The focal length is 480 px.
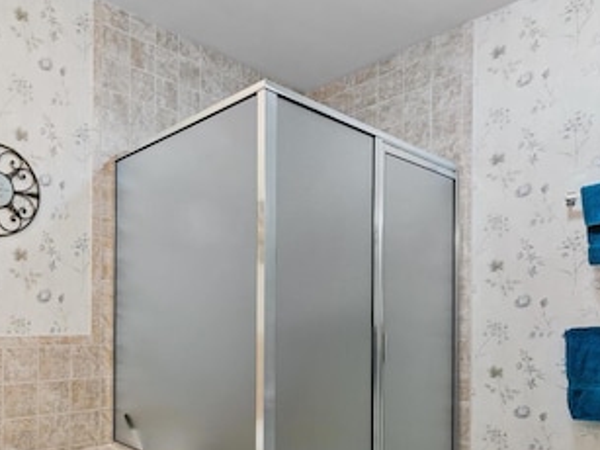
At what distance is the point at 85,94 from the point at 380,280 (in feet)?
4.74

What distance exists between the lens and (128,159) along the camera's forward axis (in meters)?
2.02

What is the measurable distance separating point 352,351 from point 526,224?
39.8 inches

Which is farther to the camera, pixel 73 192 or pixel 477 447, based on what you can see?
pixel 477 447

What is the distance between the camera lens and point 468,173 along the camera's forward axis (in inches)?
100

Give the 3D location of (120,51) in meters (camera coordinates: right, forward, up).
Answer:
(-0.83, 2.18, 0.77)

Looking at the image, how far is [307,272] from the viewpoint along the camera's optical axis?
5.44ft

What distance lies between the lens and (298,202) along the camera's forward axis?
165cm

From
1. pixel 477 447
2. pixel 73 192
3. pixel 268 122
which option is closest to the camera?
pixel 268 122

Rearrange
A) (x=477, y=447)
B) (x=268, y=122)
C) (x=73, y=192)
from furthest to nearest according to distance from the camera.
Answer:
(x=477, y=447), (x=73, y=192), (x=268, y=122)

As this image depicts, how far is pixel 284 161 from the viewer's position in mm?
1617

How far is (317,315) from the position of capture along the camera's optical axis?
167 centimetres

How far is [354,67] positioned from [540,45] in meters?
0.86

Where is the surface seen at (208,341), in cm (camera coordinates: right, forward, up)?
(-32, 160, -41)

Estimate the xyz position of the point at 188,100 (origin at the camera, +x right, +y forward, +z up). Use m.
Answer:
(-0.58, 2.46, 0.60)

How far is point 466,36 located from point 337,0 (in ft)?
2.19

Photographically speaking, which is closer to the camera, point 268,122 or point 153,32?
point 268,122

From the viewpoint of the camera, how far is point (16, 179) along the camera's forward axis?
170 cm

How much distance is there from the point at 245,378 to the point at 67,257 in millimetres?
935

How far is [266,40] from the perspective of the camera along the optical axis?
2.59m

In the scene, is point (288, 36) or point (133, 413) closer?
point (133, 413)

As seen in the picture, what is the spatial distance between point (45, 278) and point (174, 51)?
4.28 ft

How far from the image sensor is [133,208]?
1.95 m
